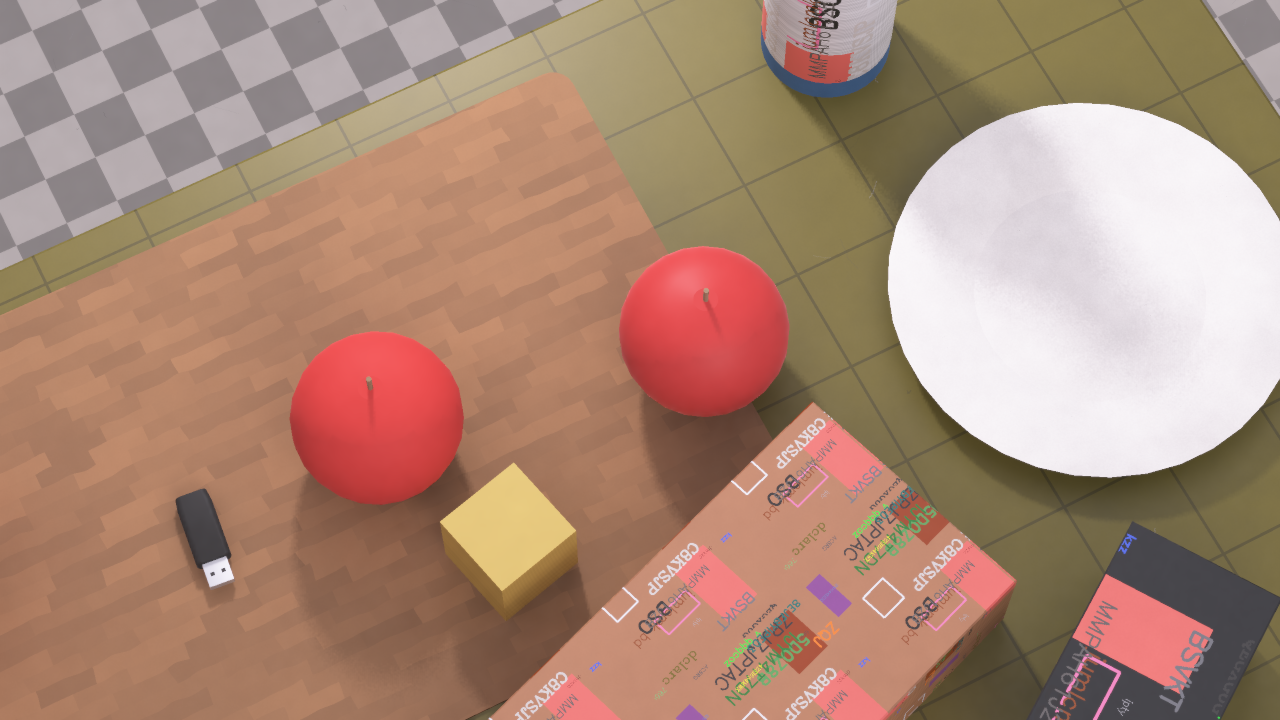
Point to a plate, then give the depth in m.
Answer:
[1090,289], 1.454 m

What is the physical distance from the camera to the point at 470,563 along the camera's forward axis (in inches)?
53.92

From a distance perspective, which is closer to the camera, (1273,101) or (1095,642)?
(1095,642)

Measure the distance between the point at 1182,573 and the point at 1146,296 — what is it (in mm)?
175

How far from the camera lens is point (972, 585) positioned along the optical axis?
1341mm

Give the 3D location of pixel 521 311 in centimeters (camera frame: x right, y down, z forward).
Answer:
(-5.7, -2.3, 145.2)

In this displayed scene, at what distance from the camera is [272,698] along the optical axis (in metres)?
1.377

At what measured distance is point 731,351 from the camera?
137.2 centimetres

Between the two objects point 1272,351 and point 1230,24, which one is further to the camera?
point 1230,24

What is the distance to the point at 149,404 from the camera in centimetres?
143.4

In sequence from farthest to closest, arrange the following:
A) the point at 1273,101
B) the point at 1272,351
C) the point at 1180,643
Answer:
1. the point at 1273,101
2. the point at 1272,351
3. the point at 1180,643

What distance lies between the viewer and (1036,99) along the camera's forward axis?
1498mm

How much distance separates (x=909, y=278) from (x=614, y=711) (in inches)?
10.63

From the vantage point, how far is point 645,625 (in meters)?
1.334

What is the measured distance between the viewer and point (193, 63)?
8.458 ft

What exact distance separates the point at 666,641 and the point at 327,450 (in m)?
0.176

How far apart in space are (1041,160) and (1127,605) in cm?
25.5

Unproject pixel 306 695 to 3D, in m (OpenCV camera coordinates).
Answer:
(-0.152, 0.153, 1.378)

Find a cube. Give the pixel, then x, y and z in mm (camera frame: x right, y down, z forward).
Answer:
[509,541], at (-59, 82, 1361)
